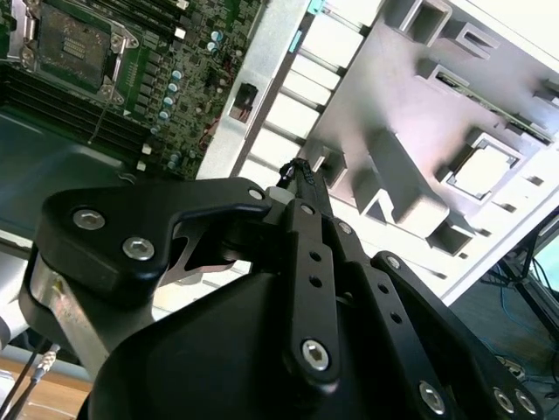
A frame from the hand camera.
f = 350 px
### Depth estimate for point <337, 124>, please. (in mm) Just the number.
349

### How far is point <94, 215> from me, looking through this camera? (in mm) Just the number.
78

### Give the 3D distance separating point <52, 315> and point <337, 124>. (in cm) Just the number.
30.9

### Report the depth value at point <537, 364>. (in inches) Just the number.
71.5

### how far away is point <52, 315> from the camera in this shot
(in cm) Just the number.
8.4

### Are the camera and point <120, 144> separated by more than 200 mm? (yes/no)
yes

